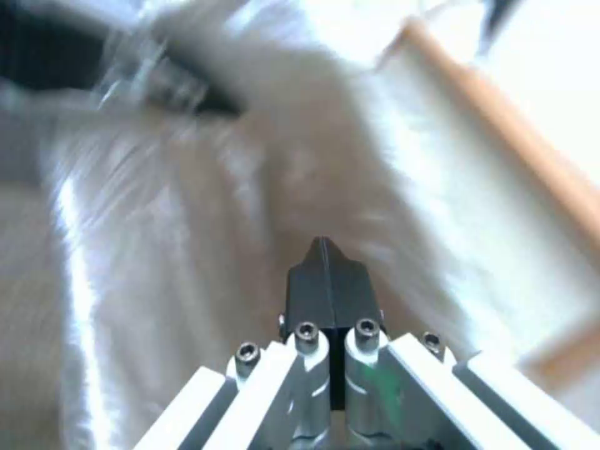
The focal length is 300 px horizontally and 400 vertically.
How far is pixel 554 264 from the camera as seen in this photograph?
292mm

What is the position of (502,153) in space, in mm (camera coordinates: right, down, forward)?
(220, -60, 327)

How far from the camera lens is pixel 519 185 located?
315 millimetres

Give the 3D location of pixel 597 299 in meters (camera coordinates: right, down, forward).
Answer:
(0.268, 0.049, 0.270)

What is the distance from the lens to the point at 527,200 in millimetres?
309

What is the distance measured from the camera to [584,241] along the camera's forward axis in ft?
0.86

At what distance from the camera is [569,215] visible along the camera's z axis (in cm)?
26.9

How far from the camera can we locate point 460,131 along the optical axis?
0.38 meters

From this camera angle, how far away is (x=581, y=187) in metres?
0.27

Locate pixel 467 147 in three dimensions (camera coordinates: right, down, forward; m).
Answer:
(0.205, -0.072, 0.368)

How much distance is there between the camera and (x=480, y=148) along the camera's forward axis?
0.35m

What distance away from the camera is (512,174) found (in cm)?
31.9
